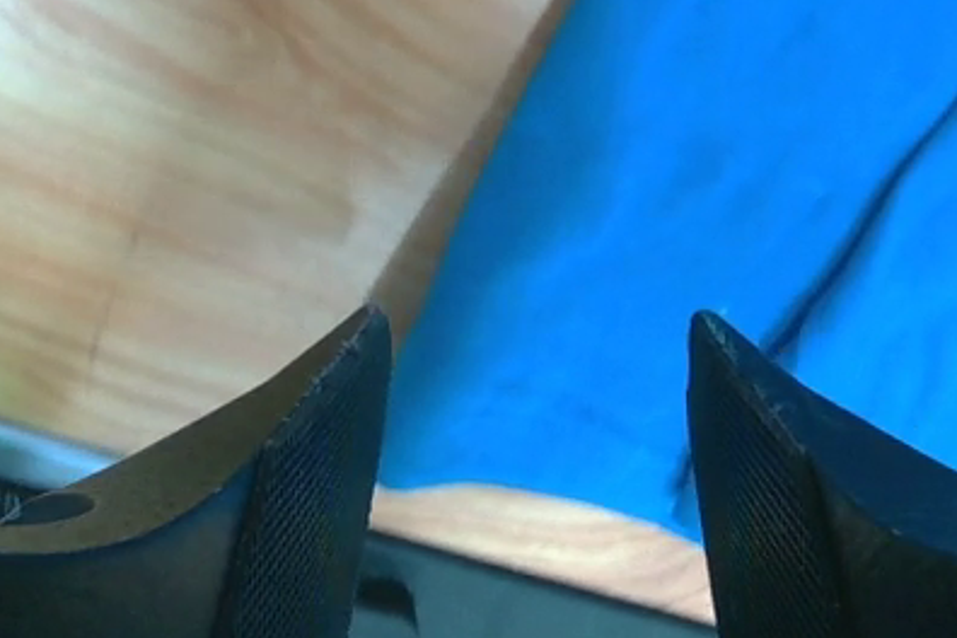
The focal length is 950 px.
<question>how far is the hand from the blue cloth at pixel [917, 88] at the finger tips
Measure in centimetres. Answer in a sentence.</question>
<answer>From the end effector fingertips to the blue cloth at pixel [917, 88] it is 8.7 cm.</answer>
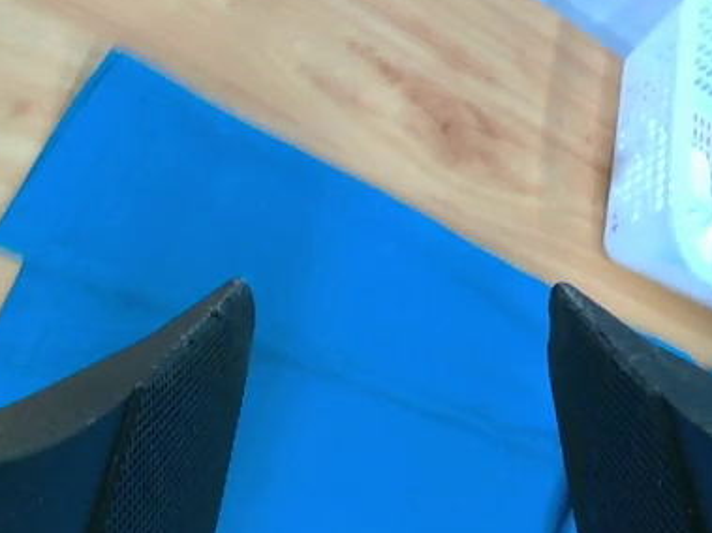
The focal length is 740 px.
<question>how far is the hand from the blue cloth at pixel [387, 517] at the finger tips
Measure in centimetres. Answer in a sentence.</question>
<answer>From the end effector fingertips to the blue cloth at pixel [387, 517] it is 31.3 cm.</answer>
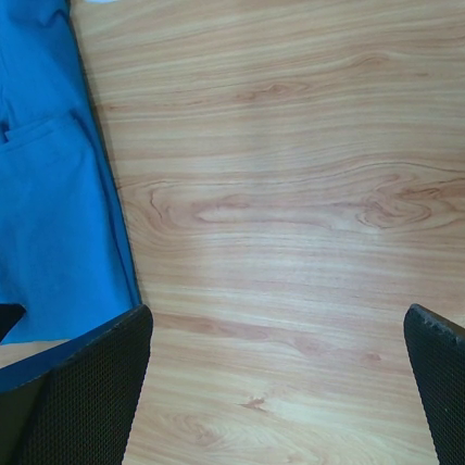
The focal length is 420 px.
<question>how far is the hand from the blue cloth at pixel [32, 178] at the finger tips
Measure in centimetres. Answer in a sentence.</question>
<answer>From the end effector fingertips to the blue cloth at pixel [32, 178] it is 31.6 cm.</answer>
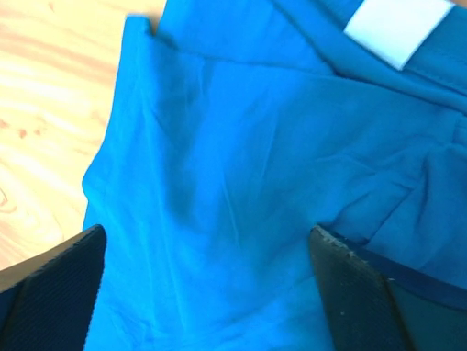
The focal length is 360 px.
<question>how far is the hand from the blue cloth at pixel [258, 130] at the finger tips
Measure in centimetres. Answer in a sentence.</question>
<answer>From the end effector fingertips to the blue cloth at pixel [258, 130] it is 5.0 cm.</answer>
